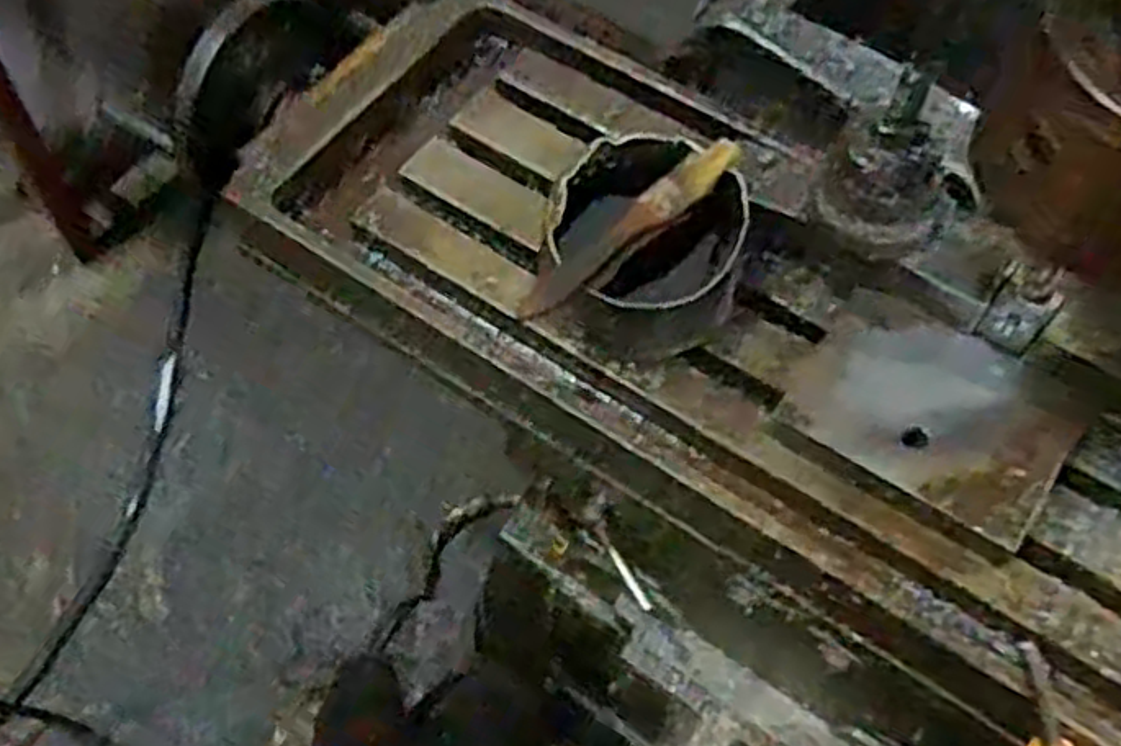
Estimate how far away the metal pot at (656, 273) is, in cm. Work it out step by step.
Edges: (643, 135), (643, 363)
True span ≈ 12.2 cm
Span in the image = 363 − 135 = 228 px
Focal length ≈ 1010 px
Depth = focal length × true span ÷ span in the image = 1010 × 12.2 ÷ 228 = 54.0 cm
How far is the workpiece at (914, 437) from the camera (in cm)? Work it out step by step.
Edges: (800, 359), (1049, 498)
True span ≈ 14.3 cm
Span in the image = √((1049 − 800)² + (498 − 359)²) = 285 px
Depth = focal length × true span ÷ span in the image = 1010 × 14.3 ÷ 285 = 50.7 cm
